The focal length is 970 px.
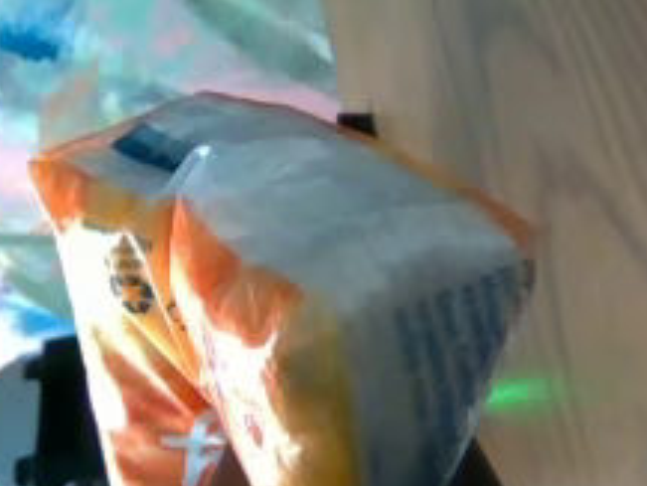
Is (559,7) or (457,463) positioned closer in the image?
(457,463)

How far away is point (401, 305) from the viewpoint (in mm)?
76

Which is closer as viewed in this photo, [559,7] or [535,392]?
[559,7]

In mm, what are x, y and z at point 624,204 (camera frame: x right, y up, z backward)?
(81, 11, -258)

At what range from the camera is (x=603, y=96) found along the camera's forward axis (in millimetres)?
268

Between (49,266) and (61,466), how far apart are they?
2.463 ft

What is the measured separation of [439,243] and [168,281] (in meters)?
0.030

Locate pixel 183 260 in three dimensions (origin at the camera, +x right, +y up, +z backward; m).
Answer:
(-0.013, -0.001, -0.088)

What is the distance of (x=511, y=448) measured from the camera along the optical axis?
0.352 metres

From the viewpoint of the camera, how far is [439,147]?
0.436 metres

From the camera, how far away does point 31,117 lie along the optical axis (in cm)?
103.1

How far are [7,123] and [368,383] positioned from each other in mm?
1028

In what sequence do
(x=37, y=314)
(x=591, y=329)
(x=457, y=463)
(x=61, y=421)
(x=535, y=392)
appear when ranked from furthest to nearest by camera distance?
(x=37, y=314), (x=61, y=421), (x=535, y=392), (x=591, y=329), (x=457, y=463)

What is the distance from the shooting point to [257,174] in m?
0.094

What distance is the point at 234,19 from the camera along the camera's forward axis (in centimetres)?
98.0

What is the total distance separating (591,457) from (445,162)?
0.177m

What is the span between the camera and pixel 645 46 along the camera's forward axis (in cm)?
24.3

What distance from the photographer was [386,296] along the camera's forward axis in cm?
7.6

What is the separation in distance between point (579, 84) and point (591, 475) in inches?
4.46

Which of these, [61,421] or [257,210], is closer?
[257,210]

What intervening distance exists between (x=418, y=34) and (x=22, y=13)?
61.9 cm

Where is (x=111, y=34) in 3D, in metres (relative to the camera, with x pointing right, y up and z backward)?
(-0.218, 0.216, -0.982)

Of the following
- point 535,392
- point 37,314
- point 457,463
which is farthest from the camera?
point 37,314
